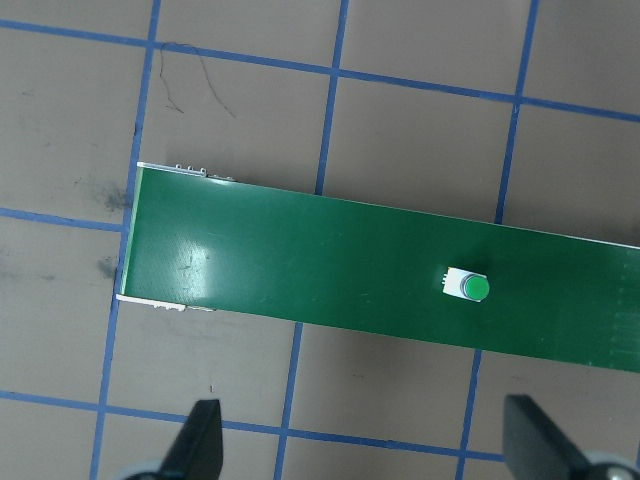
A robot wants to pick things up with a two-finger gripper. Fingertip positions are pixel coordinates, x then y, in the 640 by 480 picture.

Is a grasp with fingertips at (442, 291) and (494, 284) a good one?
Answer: Yes

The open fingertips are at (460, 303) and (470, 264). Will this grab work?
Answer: Yes

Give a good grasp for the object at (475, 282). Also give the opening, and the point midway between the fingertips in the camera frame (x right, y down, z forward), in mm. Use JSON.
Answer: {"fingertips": [[457, 304], [473, 262]], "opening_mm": 50, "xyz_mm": [155, 52, 513]}

